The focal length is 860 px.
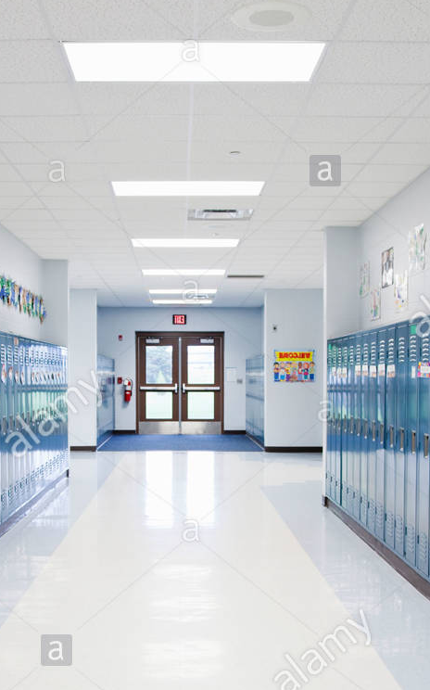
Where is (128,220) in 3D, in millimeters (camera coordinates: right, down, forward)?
(-883, -1242, 8893)

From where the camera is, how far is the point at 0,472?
7.52 m

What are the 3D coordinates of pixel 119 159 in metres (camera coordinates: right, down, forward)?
(-0.70, -1.33, 6.41)

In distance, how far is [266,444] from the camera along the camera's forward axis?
1525cm

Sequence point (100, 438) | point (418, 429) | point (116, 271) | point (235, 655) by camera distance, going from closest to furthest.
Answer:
point (235, 655) < point (418, 429) < point (116, 271) < point (100, 438)

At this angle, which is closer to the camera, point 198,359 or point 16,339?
point 16,339

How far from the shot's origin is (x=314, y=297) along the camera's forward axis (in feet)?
50.6

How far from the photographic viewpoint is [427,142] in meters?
5.93

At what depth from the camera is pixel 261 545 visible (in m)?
6.84

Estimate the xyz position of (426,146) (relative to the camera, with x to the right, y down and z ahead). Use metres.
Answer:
(1.41, -1.30, 6.04)

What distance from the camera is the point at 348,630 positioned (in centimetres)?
450

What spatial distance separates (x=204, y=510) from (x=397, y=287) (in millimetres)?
2987

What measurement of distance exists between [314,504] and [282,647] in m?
5.18

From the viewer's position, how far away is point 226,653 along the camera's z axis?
4.09 m

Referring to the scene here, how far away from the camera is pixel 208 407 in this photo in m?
20.0

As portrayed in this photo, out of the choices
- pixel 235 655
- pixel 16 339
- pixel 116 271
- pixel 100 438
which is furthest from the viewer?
pixel 100 438

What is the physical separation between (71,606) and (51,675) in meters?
1.20

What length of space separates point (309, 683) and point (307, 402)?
11675mm

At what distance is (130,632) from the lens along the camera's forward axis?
440 cm

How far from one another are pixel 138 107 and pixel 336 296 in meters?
4.37

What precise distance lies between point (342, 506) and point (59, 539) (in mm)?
2892

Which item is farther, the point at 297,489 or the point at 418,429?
the point at 297,489

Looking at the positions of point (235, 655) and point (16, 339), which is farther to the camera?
point (16, 339)
